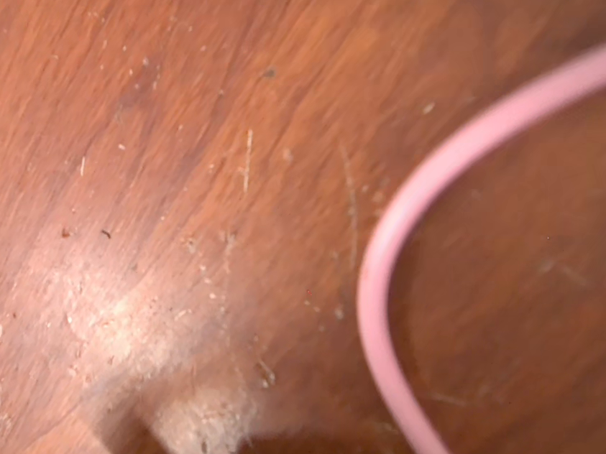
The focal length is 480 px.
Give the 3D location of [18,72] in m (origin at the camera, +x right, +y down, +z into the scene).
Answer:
(-0.066, -0.035, 0.101)

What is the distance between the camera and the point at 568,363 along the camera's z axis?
89 mm

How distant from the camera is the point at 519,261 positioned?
3.51 inches

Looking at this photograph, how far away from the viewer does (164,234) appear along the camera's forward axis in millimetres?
97

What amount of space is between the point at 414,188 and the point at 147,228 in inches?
1.94

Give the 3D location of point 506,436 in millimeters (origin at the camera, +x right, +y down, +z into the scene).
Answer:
(28, 30, 91)

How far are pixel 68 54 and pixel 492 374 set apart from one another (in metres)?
0.097

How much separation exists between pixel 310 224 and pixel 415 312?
2.1 centimetres

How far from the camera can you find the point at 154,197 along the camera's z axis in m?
0.097

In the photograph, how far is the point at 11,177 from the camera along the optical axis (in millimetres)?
103

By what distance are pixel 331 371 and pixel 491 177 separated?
3.9 centimetres

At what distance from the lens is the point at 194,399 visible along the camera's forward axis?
0.323ft

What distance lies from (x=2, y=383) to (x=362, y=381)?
0.085 meters

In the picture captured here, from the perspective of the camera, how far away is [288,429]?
96 millimetres

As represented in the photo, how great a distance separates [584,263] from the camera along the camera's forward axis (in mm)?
88

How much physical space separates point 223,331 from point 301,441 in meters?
0.023

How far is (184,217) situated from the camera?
0.096m

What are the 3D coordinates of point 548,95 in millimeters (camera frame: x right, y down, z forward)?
(32, -18, 87)
